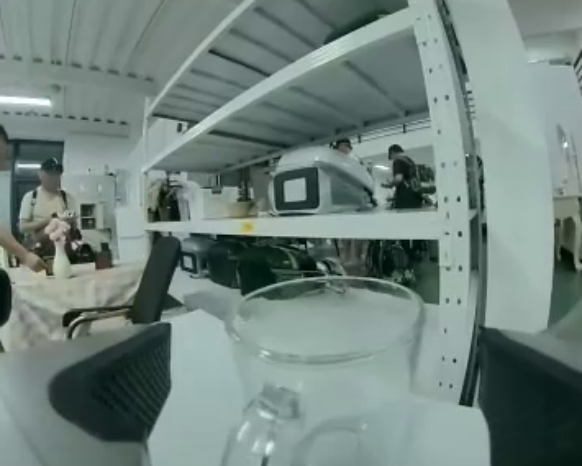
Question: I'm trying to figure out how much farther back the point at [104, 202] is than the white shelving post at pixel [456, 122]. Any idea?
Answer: 334.7cm

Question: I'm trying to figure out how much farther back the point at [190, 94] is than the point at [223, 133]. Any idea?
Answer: 32.9cm

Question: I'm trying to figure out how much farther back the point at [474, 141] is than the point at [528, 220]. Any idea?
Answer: 15.6cm

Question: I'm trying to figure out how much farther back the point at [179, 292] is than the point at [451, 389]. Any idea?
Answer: 101.5cm

